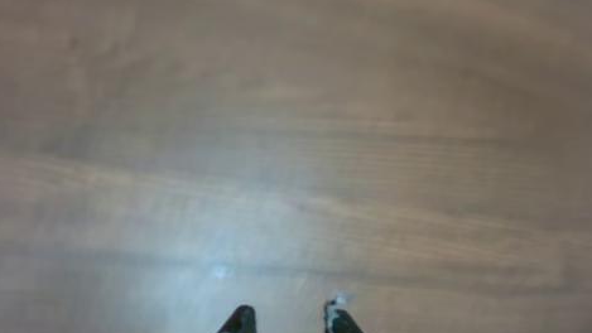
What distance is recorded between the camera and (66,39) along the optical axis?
0.383 metres

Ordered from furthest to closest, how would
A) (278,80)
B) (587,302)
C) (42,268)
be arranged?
(587,302)
(278,80)
(42,268)

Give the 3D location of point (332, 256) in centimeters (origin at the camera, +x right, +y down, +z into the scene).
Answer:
(3.6, 9.0, 40.6)

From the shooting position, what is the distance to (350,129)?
18.37 inches

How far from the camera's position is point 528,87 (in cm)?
61.5

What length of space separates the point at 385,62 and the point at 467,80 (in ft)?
0.437

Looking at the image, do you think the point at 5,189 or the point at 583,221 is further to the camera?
the point at 583,221

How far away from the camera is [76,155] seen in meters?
0.350

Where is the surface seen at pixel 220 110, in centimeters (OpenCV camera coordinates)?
(-7.6, -5.6, 41.6)

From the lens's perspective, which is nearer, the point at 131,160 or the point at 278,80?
the point at 131,160

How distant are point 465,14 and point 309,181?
391mm

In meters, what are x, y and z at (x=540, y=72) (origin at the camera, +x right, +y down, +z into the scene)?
(0.383, -0.147, 0.641)

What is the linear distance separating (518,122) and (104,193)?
538 millimetres

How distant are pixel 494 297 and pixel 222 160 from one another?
342mm

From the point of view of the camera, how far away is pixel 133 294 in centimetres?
33.0

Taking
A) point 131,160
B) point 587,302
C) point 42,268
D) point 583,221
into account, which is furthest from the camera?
point 583,221

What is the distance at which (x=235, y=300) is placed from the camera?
0.358 metres

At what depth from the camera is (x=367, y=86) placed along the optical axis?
498 mm

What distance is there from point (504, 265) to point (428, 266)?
11.2 centimetres

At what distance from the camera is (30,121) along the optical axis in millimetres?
347

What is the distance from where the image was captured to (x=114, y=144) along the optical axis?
1.200ft

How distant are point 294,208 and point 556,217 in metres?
0.377

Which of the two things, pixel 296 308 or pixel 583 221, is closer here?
pixel 296 308
